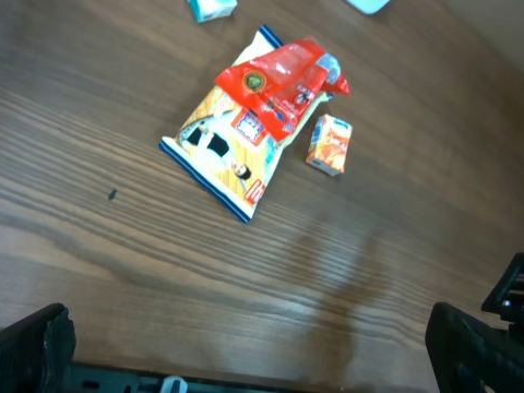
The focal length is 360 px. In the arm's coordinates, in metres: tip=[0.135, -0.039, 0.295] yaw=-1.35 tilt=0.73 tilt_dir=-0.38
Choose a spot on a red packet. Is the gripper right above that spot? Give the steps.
Red packet: pixel (275, 83)
Spot straight below the gripper: (114, 262)
Error right in the image ≈ 0.163 m
Error up in the image ≈ 0.211 m
Image right, in the arm's axes = (cos(yaw), sin(yaw)) = (cos(-1.35), sin(-1.35)) = (0.219, -0.976)
Image up, in the arm's axes = (-sin(yaw), cos(yaw)) = (0.976, 0.219)
Move = error right * image right + error up * image up = 0.163 * (0.219, -0.976) + 0.211 * (0.976, 0.219) = (0.242, -0.113) m
Goal = tip + move = (0.135, -0.039) + (0.242, -0.113) = (0.377, -0.152) m
Length of the move = sqrt(0.242^2 + (-0.113)^2) = 0.267 m
Lined up (within 0.02 m)? 0.267 >= 0.02, so no
